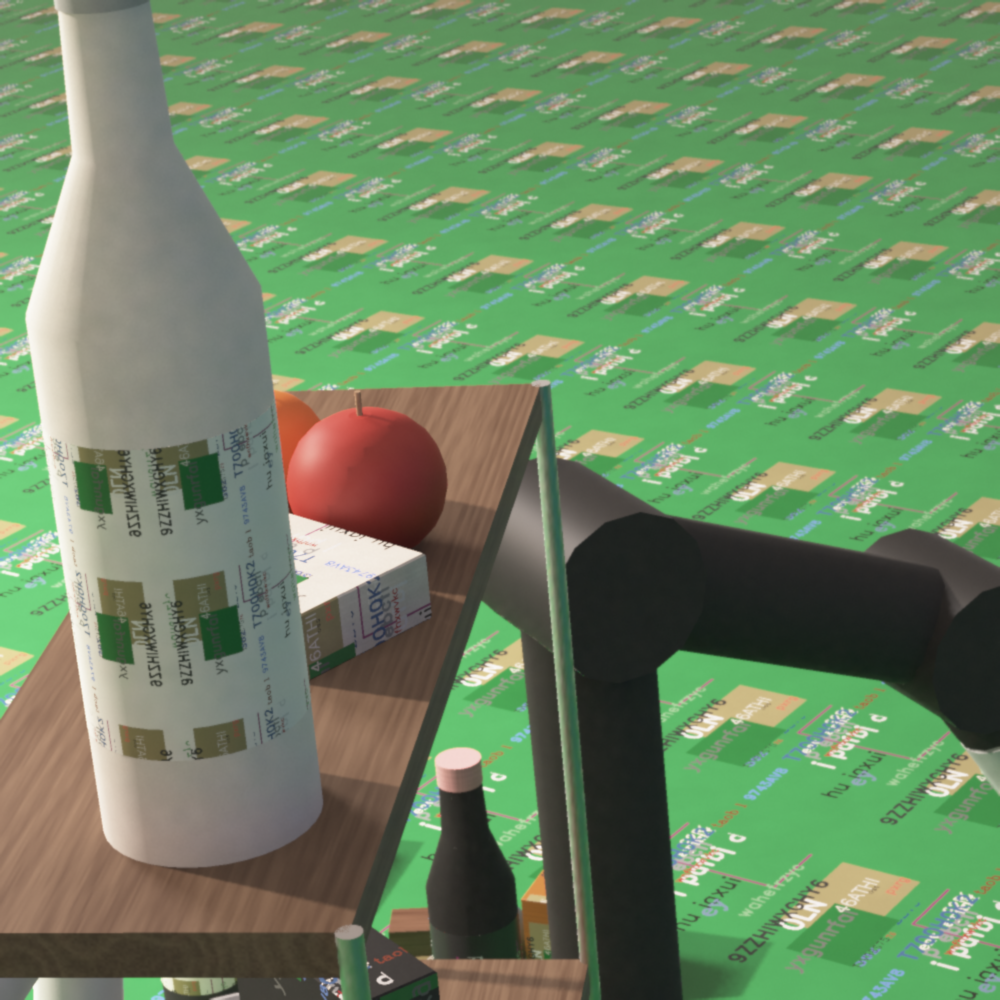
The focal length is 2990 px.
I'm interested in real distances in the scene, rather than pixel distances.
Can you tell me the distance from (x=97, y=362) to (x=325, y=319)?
2609 millimetres

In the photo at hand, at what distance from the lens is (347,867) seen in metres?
0.99

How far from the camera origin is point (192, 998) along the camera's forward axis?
6.811ft

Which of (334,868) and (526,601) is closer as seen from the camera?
(334,868)

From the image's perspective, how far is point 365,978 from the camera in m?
0.95

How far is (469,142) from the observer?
4201 mm

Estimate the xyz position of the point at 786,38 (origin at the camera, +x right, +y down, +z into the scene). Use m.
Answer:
(0.440, -0.709, 4.599)

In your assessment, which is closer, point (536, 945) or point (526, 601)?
point (526, 601)

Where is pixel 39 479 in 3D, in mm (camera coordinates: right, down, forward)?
(-481, -21, 3128)

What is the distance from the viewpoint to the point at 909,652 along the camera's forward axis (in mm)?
1768

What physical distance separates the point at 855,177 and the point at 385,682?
285.8cm

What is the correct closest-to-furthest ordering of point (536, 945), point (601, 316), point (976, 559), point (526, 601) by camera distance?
point (526, 601) → point (976, 559) → point (536, 945) → point (601, 316)

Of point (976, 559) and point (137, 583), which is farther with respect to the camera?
point (976, 559)

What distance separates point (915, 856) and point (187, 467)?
1395 millimetres

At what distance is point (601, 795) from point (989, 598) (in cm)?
28.2

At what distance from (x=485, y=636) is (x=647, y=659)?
1063 mm

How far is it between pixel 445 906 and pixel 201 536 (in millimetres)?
1047

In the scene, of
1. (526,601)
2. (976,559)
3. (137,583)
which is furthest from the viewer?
(976,559)

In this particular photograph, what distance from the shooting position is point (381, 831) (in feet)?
3.31

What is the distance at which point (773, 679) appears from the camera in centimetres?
254.7

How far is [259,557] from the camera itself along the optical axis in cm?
97.0

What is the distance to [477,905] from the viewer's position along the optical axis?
6.440 feet

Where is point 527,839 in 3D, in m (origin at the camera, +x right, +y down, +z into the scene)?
(0.021, 0.264, 2.324)
